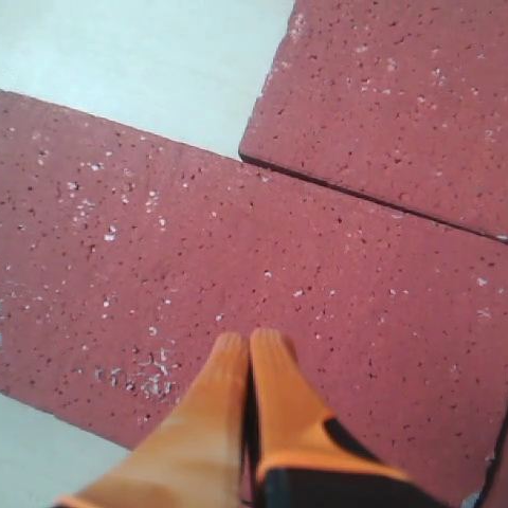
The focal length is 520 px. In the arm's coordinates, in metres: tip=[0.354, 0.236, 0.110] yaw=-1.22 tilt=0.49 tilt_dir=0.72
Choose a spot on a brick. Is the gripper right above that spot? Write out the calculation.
Brick: at (445, 110)
Going straight down, the gripper lands at: (288, 337)
Offset right in the image ≈ 0.059 m
Offset up in the image ≈ 0.087 m
Image right, in the arm's axes = (cos(yaw), sin(yaw)) = (cos(-1.22), sin(-1.22)) = (0.344, -0.939)
Image up, in the arm's axes = (-sin(yaw), cos(yaw)) = (0.939, 0.344)
Move = offset right × image right + offset up × image up = 0.059 × (0.344, -0.939) + 0.087 × (0.939, 0.344) = (0.102, -0.025) m
Target = tip + move = (0.354, 0.236) + (0.102, -0.025) = (0.456, 0.211) m
Length of the move = √(0.102² + (-0.025)²) = 0.105 m
Lined up (within 0.02 m)? 0.105 ≥ 0.02, so no
